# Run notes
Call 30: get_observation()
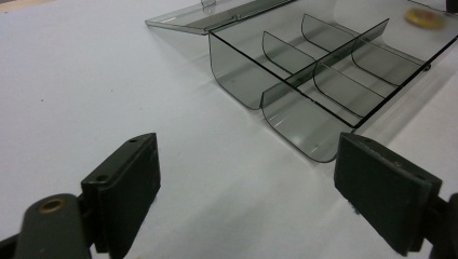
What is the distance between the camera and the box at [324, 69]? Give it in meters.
0.18
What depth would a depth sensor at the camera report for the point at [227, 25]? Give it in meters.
0.18
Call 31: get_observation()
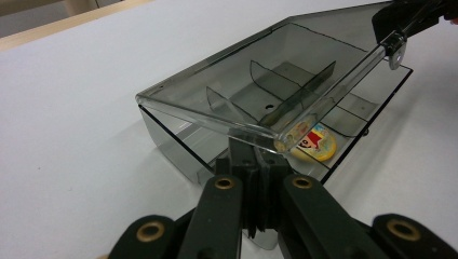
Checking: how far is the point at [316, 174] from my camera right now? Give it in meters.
0.18
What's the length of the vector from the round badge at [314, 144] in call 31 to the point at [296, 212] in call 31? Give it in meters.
0.14
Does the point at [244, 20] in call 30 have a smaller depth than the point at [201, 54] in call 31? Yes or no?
yes
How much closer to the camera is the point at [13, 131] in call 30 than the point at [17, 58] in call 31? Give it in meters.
0.12
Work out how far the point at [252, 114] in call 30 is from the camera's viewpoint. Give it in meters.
0.18
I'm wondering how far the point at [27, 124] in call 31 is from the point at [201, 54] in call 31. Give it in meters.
0.19
